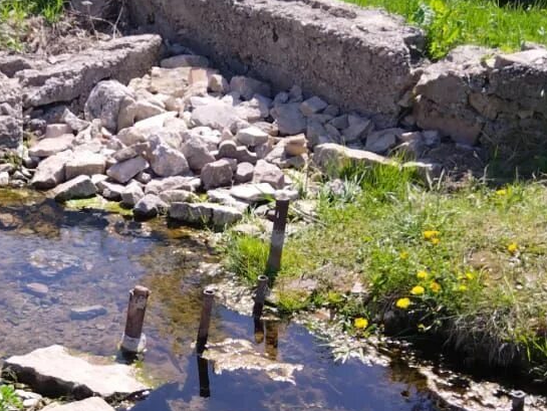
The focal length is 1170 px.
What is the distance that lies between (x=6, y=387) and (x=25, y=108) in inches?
157

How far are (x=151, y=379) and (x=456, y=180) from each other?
2751 millimetres

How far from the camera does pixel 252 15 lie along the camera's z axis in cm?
888

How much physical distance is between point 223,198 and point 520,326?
2238 millimetres

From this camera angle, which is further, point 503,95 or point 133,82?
point 133,82

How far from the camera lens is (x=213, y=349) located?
604 cm

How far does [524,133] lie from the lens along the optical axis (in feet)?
25.1

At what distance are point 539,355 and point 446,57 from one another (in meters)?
2.83

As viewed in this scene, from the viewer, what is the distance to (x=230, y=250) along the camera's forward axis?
688cm

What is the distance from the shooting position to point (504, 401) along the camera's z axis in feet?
19.1

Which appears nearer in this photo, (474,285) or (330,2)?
(474,285)

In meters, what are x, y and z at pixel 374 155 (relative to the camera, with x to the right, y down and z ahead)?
(0.64, -0.32, 7.82)

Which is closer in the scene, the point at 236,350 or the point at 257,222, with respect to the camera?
the point at 236,350

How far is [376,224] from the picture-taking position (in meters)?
6.89

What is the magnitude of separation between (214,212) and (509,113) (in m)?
1.92

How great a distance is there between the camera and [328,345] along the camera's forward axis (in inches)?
243

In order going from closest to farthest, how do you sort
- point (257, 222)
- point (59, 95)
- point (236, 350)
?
1. point (236, 350)
2. point (257, 222)
3. point (59, 95)

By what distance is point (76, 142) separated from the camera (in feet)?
27.3

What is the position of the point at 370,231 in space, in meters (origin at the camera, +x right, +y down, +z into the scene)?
(0.54, 0.15, 6.87)

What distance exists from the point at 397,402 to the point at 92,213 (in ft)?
8.89

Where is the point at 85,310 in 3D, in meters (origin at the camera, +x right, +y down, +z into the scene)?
(-1.02, 0.57, 6.32)

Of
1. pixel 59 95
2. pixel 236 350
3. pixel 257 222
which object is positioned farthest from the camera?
pixel 59 95

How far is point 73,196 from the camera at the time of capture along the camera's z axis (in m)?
7.74
